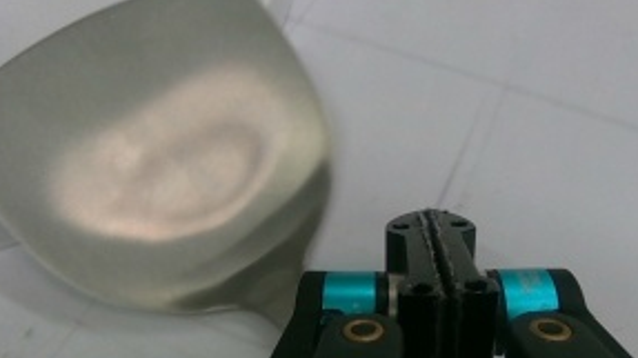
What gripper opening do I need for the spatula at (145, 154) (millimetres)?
87 mm
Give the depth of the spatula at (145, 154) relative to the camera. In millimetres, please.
130 mm
